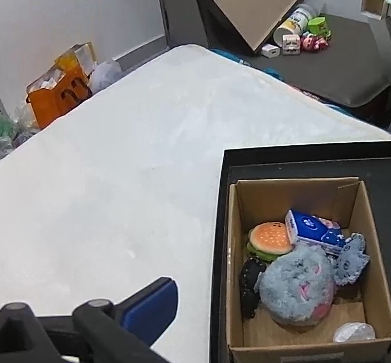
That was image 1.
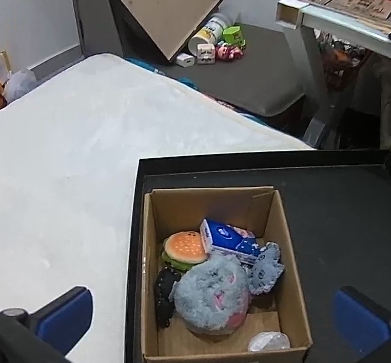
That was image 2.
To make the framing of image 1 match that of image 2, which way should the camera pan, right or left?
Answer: Right
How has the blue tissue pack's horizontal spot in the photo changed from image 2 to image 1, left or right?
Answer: Right
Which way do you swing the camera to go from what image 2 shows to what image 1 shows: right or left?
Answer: Left
